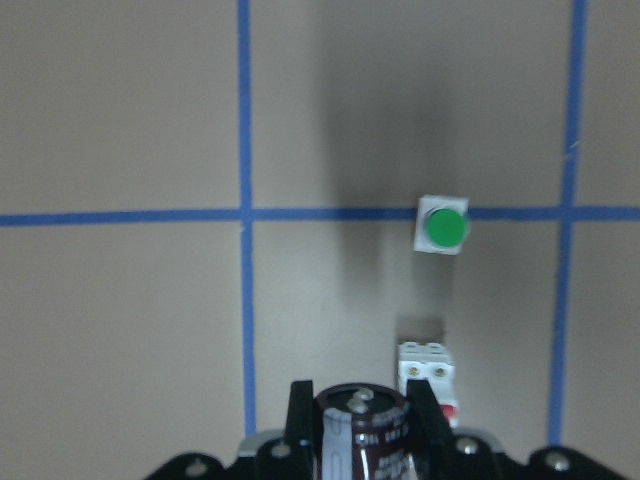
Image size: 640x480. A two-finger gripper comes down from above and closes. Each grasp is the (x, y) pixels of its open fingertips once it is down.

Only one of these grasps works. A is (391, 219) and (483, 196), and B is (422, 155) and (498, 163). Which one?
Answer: A

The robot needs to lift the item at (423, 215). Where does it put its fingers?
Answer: [[400, 222], [476, 225]]

